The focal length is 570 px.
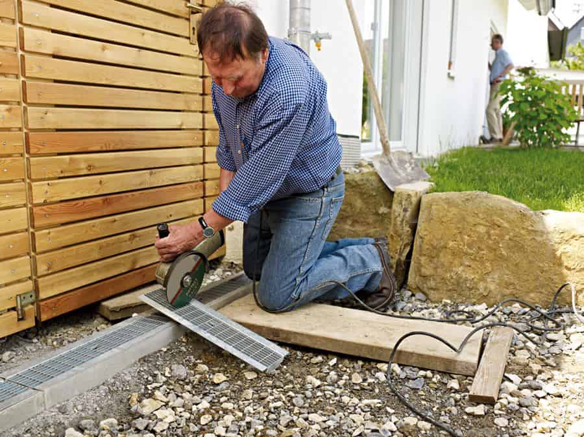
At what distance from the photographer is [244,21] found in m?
2.07

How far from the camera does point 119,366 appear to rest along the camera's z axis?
2.22 metres

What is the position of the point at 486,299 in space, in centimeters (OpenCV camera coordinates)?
(108, 45, 315)

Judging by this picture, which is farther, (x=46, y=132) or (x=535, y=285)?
(x=535, y=285)

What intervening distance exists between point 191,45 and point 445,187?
1.88 metres

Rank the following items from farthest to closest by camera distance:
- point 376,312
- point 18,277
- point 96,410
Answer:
point 376,312 → point 18,277 → point 96,410

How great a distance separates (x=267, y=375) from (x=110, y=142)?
1340mm

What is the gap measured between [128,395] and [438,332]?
4.39 ft

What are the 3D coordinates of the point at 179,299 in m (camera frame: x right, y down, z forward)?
(-0.50, 0.36, 2.54)

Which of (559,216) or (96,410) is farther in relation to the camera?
(559,216)

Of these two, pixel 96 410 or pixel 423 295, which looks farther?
pixel 423 295

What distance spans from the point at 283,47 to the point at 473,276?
1661 millimetres

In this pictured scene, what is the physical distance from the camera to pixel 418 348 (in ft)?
7.74

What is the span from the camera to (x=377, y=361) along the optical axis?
2.43 m

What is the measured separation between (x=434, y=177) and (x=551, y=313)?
5.43ft

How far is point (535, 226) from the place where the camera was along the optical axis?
3021 mm

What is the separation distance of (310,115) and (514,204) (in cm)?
138

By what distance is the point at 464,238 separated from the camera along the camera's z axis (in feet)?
10.4

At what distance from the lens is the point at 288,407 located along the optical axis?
2.08 meters

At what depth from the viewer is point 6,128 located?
225 centimetres

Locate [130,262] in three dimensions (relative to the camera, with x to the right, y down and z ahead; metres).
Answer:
(-0.85, 0.23, 2.97)

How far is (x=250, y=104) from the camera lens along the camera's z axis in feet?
7.77

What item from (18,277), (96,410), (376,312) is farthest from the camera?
(376,312)
